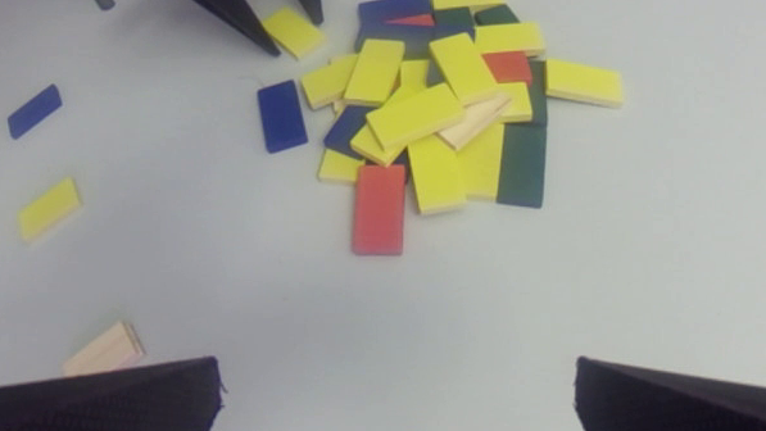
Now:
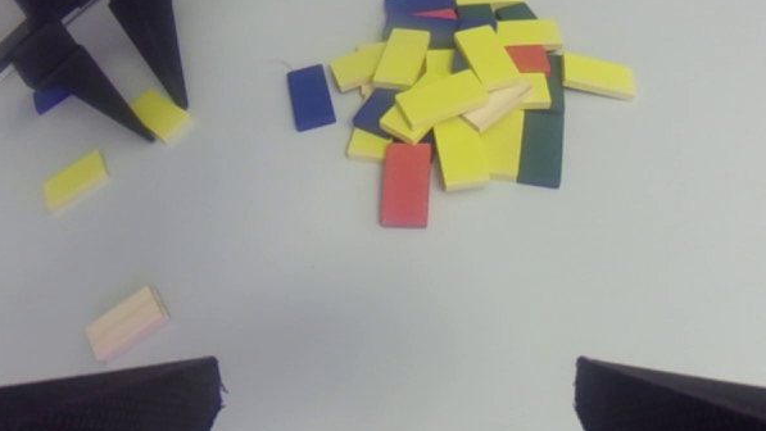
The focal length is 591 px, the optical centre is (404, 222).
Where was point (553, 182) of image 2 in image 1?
[535, 200]
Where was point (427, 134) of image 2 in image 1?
[401, 154]
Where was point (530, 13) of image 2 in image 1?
[512, 16]
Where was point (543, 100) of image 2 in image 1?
[524, 112]
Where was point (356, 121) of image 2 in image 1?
[327, 141]
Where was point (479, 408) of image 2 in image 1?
out of view
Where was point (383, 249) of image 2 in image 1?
[359, 275]
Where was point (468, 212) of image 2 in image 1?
[446, 235]
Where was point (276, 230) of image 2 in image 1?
[248, 260]
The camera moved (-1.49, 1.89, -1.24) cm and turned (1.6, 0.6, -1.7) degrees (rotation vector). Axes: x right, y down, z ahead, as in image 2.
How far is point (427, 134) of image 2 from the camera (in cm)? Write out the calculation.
Same point in image 1: (401, 154)
Lens distortion: small
Without the rotation = (401, 154) rotated by (-1.6, -0.6, 1.7) degrees = (397, 171)
Shift in y = 171 - 134 = 37 px
Pixels from centre = 171 - 222 = -51 px
Depth = (focal length * move down - pixels from centre * move ahead) / shift = (591 * 1.89 - (-51) * (-1.24)) / 37 = (1116.99 - 63.24) / 37 = 1053.75 / 37 = 28.5 cm
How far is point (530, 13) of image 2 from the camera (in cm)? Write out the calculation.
Same point in image 1: (512, 16)
Lens distortion: too large to triangulate
Depth by eye ≈ 33.6 cm
